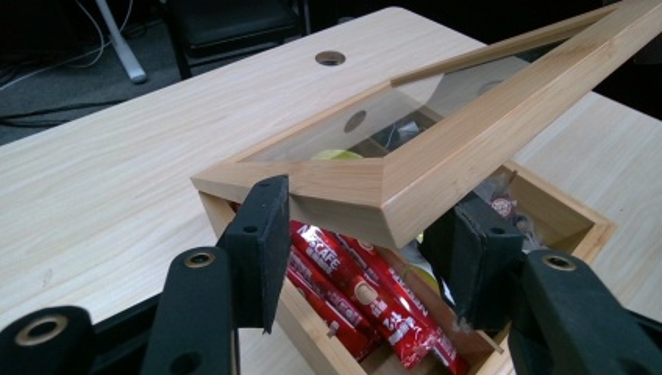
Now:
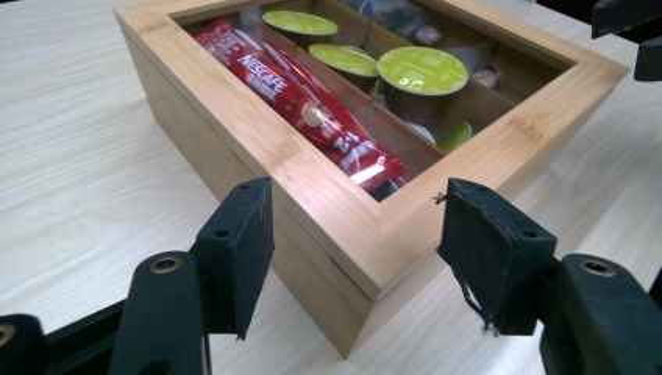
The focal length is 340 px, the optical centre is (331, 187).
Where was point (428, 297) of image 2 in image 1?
out of view
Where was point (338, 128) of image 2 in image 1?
[384, 309]
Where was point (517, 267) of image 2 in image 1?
on the gripper
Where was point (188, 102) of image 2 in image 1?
hidden
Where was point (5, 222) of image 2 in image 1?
hidden
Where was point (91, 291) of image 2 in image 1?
out of view
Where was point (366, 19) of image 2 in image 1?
hidden
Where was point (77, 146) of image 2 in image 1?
[160, 274]
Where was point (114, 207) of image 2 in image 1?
hidden
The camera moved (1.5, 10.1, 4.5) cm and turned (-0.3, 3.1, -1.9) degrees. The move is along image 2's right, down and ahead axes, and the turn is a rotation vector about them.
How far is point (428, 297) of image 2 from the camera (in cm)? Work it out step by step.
Same point in image 1: out of view, so can't triangulate
Depth ≈ 19.5 cm
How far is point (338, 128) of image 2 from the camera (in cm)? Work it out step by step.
Same point in image 1: (384, 309)
Lens distortion: small
With the camera's turn undone = (384, 309) rotated by (0.3, -3.1, 1.9) degrees = (361, 308)
Shift in y = 308 − 128 = 180 px
Pixels from centre = 308 − 187 = 121 px
Depth = (focal length × move down − pixels from centre × move ahead) ÷ shift = (340 × 10.1 − 121 × 4.5) ÷ 180 = (3434 − 544.5) ÷ 180 = 2889.5 ÷ 180 = 16.1 cm
